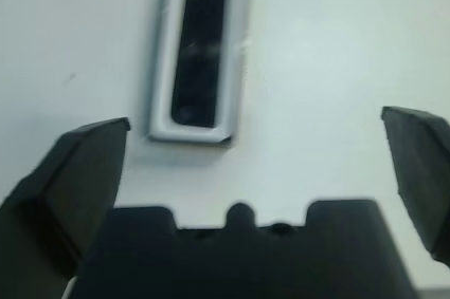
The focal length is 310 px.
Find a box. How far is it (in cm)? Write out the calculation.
Location: (166, 87)
Edge pixels: (156, 48), (244, 58)
Size in the image = sqrt((244 - 156)^2 + (58 - 48)^2) = 89 px
Actual size ≈ 4.9 cm
Depth = focal length * actual size / size in the image = 310 * 4.9 / 89 = 17.1 cm
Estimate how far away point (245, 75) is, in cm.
20.1
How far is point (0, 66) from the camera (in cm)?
16.6
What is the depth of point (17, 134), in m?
0.16
